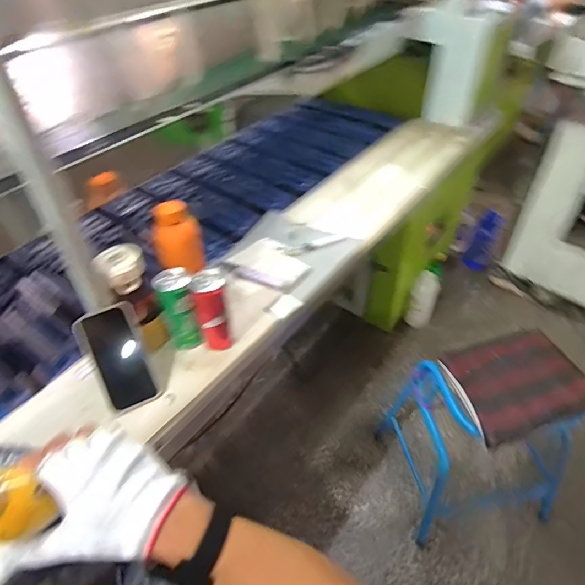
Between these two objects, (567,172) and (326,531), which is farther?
(567,172)

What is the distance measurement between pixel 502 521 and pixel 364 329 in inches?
32.50

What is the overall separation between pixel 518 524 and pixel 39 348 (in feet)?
4.499

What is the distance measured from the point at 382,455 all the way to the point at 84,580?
0.899 meters

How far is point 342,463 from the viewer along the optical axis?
4.512ft

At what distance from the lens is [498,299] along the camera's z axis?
1.898m

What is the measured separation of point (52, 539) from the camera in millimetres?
392

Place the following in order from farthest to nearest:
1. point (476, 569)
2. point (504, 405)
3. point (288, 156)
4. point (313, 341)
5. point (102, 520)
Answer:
1. point (313, 341)
2. point (288, 156)
3. point (476, 569)
4. point (504, 405)
5. point (102, 520)

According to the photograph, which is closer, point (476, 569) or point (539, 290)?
point (476, 569)

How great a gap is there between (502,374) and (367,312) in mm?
731

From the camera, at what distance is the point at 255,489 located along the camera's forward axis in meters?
1.322

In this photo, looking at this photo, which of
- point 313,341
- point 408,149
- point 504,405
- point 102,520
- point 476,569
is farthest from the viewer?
point 313,341

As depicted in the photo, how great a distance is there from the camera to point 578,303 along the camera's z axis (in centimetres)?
175.4

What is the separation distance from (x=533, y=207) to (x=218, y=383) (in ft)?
4.886

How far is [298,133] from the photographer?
1539mm

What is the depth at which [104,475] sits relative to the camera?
402mm

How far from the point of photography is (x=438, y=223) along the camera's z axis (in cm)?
169.8

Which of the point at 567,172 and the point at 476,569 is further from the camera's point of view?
the point at 567,172

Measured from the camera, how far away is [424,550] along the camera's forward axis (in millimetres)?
1190

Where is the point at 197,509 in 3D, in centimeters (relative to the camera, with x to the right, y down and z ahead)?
(-9.0, 20.6, 41.4)

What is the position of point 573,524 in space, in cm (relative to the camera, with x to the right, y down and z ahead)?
(81.5, 67.4, 127.1)

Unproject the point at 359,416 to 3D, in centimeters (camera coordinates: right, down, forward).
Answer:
(22.0, 40.8, 143.8)

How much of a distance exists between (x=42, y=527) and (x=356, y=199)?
0.970m
